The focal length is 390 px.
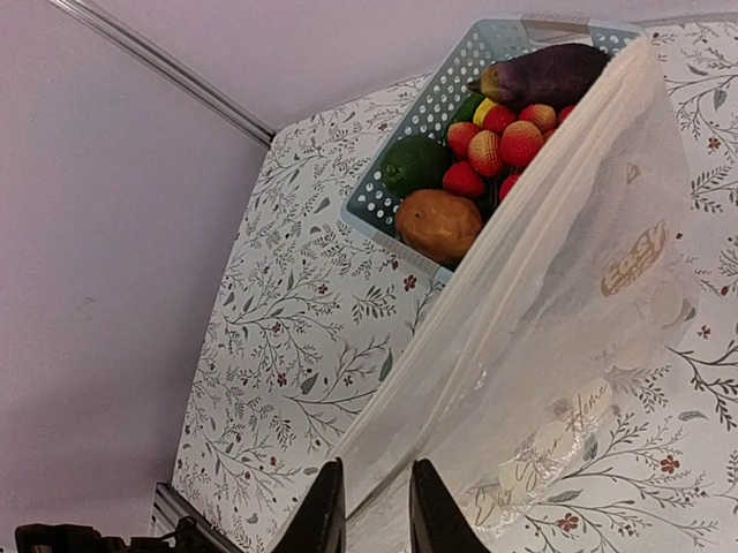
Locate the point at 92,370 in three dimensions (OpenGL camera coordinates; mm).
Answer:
(-454, -157, -518)

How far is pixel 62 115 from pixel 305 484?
2.177 ft

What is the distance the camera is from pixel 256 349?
0.53 m

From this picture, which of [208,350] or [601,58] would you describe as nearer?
[601,58]

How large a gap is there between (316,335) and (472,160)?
10.68 inches

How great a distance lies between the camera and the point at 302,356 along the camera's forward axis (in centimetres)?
47.0

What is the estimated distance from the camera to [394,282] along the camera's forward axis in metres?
0.43

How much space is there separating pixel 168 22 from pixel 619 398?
791mm

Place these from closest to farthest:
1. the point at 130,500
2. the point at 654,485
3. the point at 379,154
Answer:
the point at 654,485 < the point at 379,154 < the point at 130,500

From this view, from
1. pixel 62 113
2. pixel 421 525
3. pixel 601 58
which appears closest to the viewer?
pixel 421 525

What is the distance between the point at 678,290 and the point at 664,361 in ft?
0.19

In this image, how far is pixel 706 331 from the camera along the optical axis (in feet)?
0.72

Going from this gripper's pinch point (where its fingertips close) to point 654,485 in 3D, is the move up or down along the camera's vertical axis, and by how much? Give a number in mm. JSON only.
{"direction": "down", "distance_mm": 102}

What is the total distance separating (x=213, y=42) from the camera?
0.55 meters

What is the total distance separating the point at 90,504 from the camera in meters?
0.48

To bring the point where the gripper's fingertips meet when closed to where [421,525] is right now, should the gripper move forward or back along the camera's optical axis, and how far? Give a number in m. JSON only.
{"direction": "back", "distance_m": 0.029}

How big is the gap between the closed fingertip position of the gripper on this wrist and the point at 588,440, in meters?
0.24

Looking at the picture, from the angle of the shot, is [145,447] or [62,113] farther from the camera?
[145,447]

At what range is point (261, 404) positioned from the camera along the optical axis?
1.590 feet

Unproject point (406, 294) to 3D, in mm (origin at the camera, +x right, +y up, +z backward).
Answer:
(37, -21, -411)

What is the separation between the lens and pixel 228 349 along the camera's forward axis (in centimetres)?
57.4

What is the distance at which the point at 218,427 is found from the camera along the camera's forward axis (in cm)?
52.5

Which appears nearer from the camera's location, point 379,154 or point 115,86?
point 379,154

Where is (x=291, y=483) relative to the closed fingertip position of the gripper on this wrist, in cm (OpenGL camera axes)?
(-9.4, -19.1, -31.4)

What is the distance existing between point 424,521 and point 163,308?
676mm

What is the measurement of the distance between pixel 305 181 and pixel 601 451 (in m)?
0.54

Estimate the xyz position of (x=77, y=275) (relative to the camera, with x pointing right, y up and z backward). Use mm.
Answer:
(-468, -2, -508)
